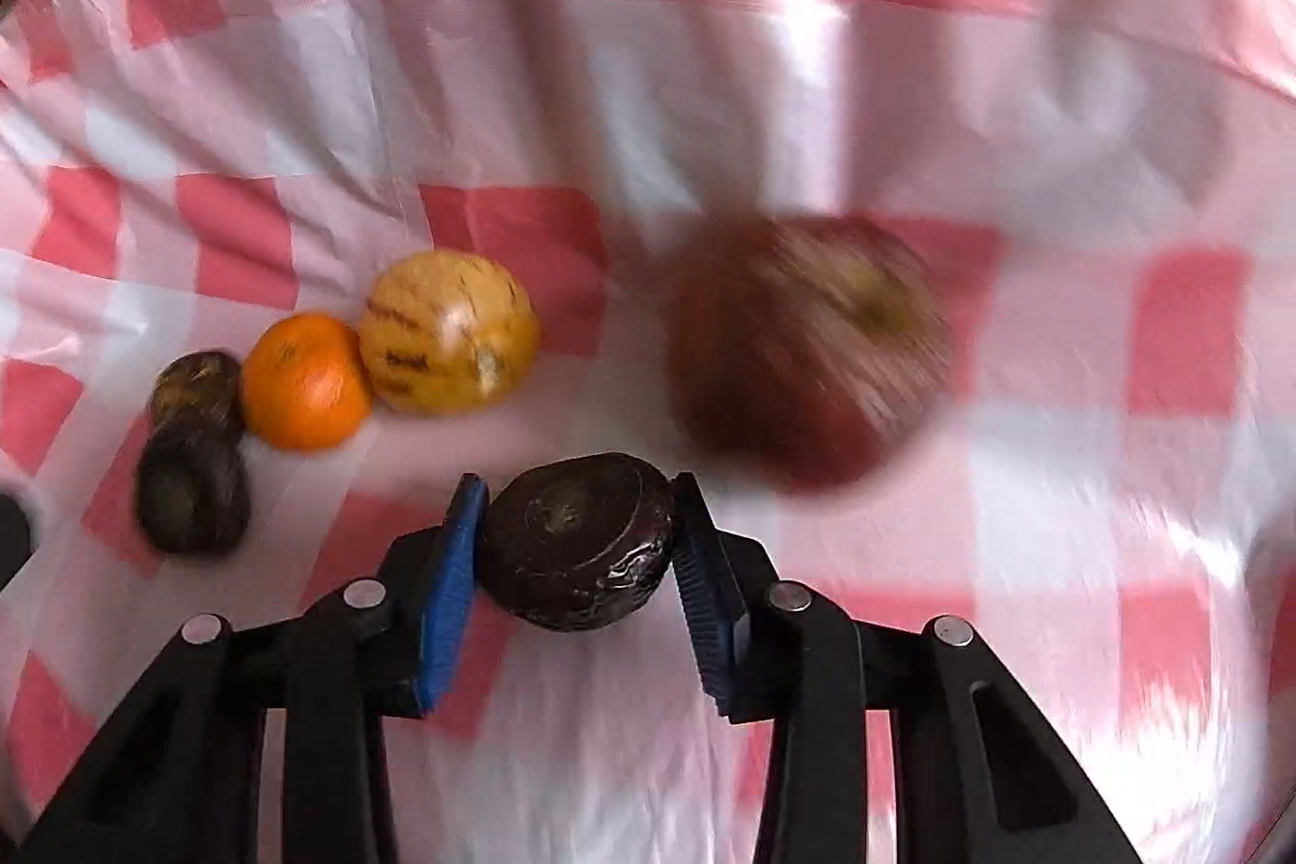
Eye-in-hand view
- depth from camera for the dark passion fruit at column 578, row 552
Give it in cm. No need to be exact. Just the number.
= 10
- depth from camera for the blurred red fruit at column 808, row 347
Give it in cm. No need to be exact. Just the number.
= 9
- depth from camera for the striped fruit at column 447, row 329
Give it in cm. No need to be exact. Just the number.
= 13
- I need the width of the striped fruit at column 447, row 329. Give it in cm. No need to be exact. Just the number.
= 5
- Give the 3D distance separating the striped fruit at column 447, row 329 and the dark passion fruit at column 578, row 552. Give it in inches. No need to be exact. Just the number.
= 2
